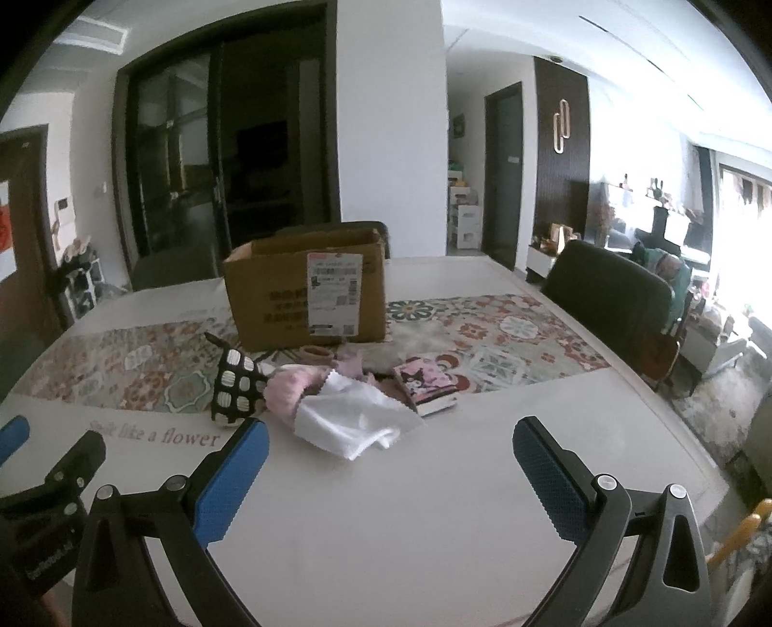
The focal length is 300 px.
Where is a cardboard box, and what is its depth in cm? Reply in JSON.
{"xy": [274, 299], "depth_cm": 40.3}
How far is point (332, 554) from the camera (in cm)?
18.8
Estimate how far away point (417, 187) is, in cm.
150.5
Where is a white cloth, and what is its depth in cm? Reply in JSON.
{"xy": [350, 414], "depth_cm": 27.4}
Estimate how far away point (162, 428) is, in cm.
28.9
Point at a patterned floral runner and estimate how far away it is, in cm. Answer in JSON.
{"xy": [491, 342], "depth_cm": 45.7}
